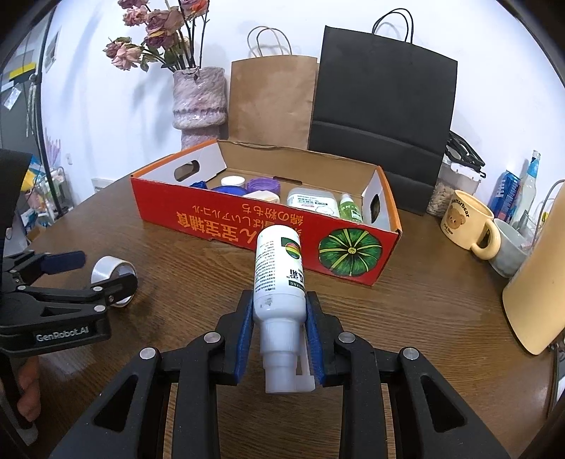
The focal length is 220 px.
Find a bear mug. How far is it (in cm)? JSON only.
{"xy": [465, 222], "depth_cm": 26.1}
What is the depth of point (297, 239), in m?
0.13
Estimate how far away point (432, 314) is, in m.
0.18
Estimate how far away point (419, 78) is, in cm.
22.9
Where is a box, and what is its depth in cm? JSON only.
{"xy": [338, 247], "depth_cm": 19.2}
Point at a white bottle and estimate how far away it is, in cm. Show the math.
Location: (279, 295)
Edges: (253, 312), (305, 307)
Span in pixels = sqrt((305 - 253)^2 + (312 - 307)^2) = 52 px
Actual span ≈ 2.5 cm
Depth = focal length * actual span / span in pixels = 220 * 2.5 / 52 = 10.6 cm
